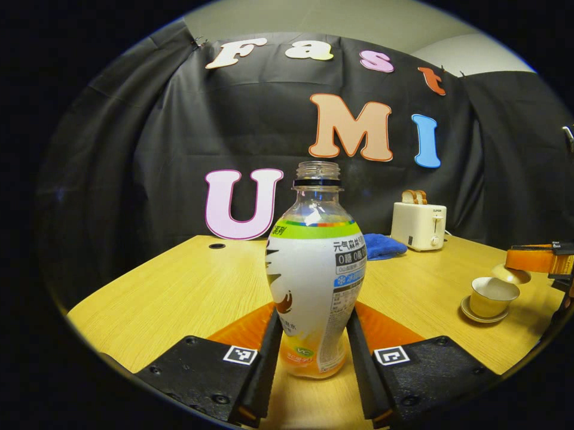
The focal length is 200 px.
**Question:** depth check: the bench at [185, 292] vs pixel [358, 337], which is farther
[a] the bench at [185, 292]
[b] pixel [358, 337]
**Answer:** [a]

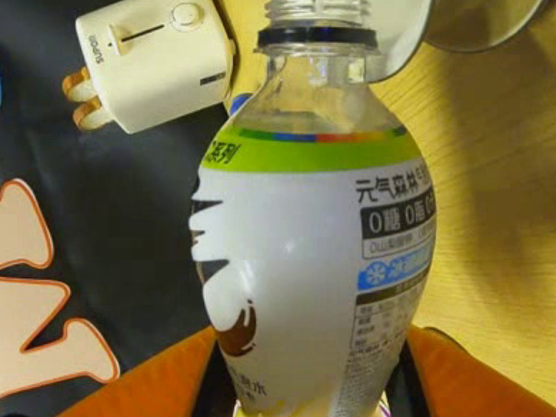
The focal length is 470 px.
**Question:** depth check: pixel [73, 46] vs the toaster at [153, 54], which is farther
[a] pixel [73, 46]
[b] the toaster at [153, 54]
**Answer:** [a]

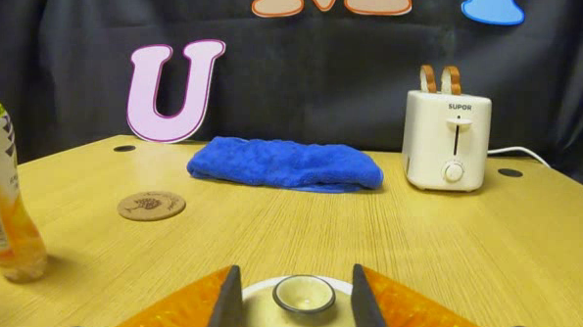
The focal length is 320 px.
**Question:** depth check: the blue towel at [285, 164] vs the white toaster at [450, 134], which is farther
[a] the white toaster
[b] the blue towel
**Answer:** [b]

